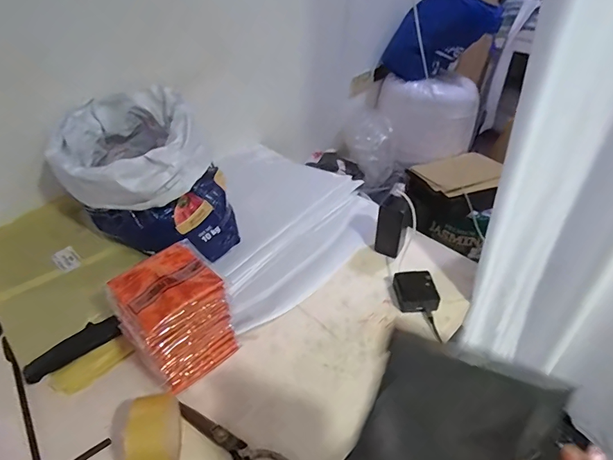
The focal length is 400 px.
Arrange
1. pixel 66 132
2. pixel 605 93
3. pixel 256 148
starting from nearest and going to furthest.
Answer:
pixel 605 93, pixel 66 132, pixel 256 148

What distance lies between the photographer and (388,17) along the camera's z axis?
1.517m

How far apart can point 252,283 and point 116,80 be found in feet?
1.642

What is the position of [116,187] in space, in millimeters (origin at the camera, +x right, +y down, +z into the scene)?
(-317, -71, 662)

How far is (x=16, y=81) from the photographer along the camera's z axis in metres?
0.559

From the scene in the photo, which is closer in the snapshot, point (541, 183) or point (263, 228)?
point (541, 183)

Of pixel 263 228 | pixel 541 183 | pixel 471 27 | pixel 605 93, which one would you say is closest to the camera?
pixel 605 93

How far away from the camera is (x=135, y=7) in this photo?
0.721 meters

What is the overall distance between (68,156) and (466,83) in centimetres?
135.1

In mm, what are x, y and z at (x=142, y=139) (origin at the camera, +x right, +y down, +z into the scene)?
(-386, -213, 932)

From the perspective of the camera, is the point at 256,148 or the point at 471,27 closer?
the point at 256,148

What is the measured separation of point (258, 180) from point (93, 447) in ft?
2.410

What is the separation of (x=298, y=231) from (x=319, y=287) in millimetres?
180

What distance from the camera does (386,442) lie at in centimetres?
30.0

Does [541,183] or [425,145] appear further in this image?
[425,145]

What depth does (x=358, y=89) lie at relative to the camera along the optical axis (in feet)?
5.150

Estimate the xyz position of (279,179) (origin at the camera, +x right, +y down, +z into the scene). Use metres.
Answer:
(-0.080, -0.148, 1.153)

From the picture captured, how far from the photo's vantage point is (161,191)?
2.329 feet

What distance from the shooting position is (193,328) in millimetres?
597

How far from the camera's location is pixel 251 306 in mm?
763

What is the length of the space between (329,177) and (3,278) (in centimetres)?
80.8

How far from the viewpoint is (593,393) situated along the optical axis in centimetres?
86.2

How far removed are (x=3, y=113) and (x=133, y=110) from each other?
0.250 meters
